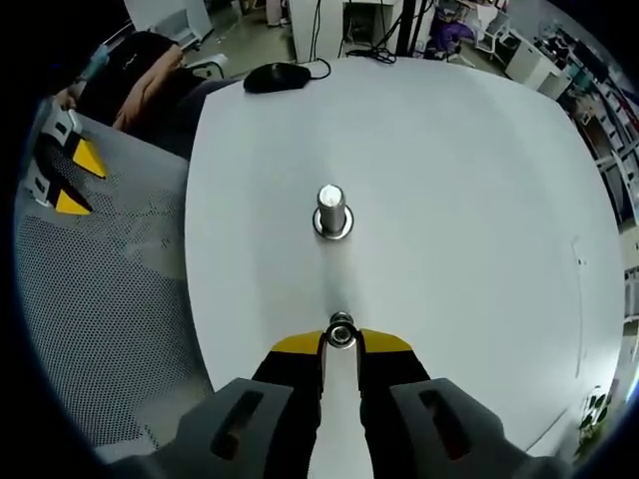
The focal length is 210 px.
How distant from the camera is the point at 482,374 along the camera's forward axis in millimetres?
157

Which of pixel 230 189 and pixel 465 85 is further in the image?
pixel 465 85

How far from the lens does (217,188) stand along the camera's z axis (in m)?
0.22

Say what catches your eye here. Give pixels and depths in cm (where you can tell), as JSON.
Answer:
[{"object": "short metal threaded stud", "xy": [331, 210], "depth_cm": 14.1}, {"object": "black mouse", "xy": [276, 76], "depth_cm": 24.5}, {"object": "white table", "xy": [479, 201], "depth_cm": 20.8}, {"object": "grey mesh chair", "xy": [100, 330]}]

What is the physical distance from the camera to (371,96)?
0.830ft

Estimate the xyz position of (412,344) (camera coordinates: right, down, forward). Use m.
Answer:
(0.076, 0.099, 0.172)

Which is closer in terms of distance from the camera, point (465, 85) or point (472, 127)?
point (472, 127)

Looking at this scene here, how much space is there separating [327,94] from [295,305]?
0.933 ft

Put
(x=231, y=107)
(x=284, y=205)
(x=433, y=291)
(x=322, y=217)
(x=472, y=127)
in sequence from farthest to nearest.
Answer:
(x=231, y=107)
(x=472, y=127)
(x=284, y=205)
(x=433, y=291)
(x=322, y=217)

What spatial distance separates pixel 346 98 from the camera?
9.94 inches

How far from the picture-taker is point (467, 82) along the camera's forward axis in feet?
0.91

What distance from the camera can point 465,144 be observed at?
22.9 cm

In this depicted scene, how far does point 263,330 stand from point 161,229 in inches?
7.18

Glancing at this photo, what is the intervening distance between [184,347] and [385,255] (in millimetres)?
258

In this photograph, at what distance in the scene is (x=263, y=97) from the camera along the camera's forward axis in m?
0.26

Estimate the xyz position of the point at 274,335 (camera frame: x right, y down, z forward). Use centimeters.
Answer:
(-5.5, 9.0, 17.8)

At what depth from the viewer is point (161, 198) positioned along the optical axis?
20.4 cm

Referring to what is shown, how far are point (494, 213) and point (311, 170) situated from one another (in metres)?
0.23
